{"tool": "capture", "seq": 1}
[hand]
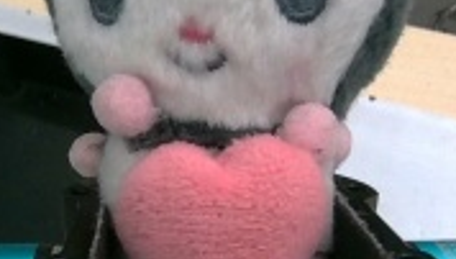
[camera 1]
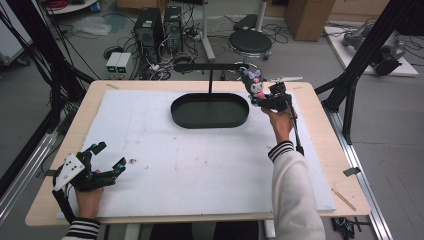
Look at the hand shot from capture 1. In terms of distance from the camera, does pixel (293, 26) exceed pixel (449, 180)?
nope
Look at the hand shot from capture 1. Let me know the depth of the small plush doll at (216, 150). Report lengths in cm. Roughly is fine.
8 cm
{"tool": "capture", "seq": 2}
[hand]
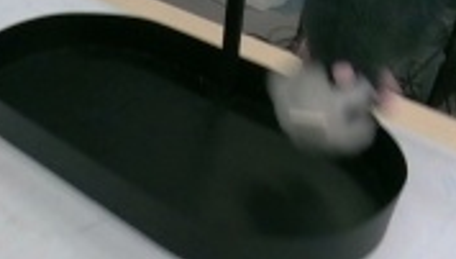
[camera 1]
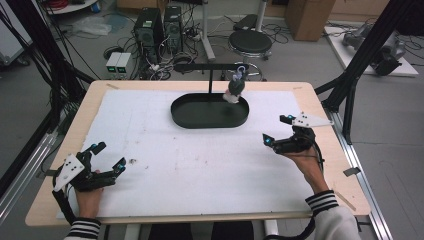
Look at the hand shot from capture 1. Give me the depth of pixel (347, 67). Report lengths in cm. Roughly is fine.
9 cm
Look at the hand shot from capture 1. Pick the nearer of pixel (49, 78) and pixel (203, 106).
pixel (203, 106)
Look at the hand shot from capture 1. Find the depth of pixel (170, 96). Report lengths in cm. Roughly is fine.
8 cm
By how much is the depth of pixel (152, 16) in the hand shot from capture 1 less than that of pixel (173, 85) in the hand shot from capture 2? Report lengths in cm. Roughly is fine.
33 cm
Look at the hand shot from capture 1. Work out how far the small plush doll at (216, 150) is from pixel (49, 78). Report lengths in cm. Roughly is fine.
21 cm
